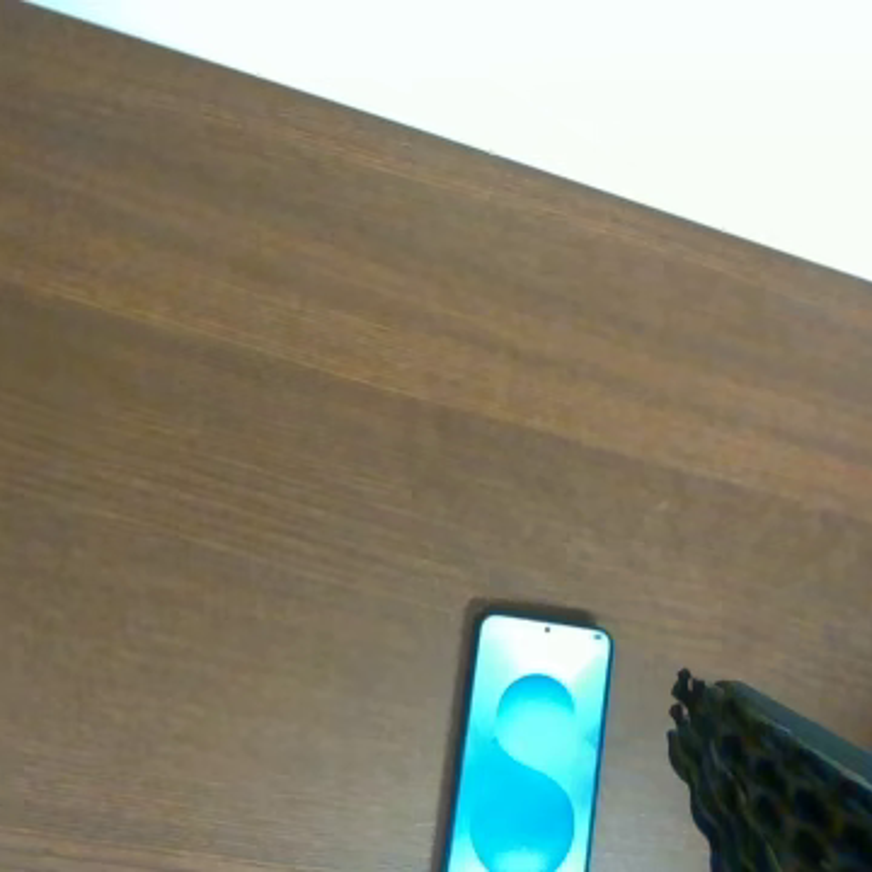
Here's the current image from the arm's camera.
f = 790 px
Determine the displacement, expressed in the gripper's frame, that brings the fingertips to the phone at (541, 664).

4.2 inches to the right, then 8.5 inches down, then 9.7 inches forward.

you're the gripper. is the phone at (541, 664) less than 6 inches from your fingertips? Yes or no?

No.

